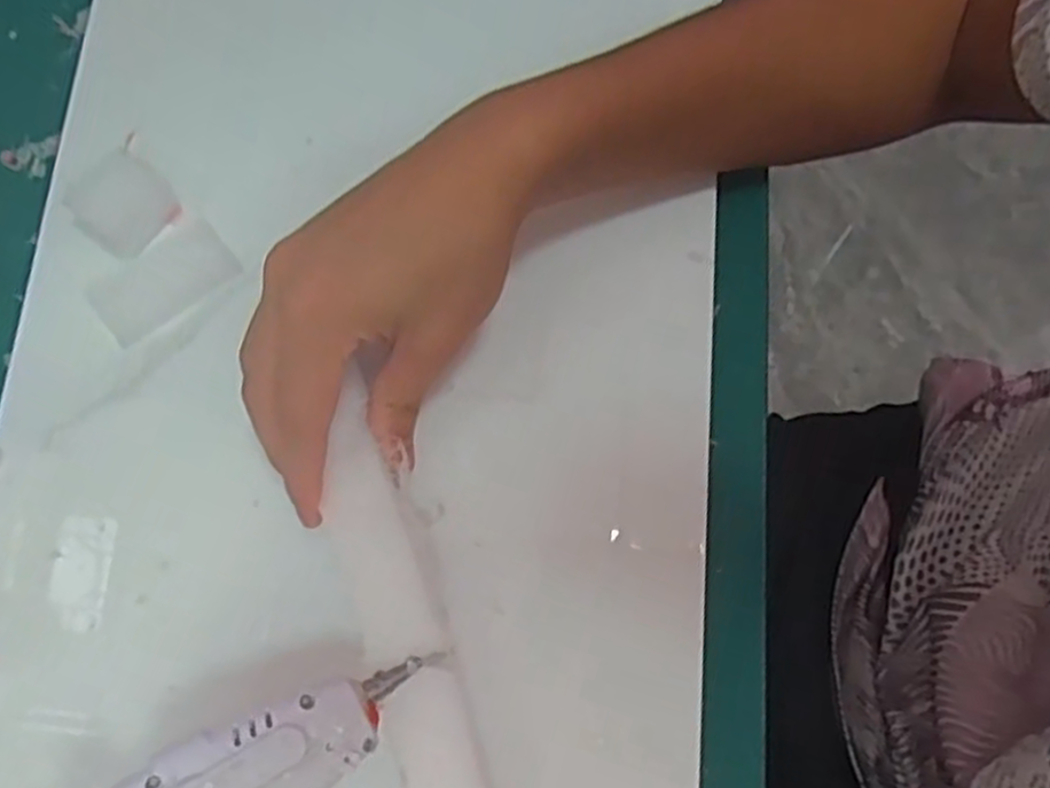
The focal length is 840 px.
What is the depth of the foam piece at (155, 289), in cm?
36.8
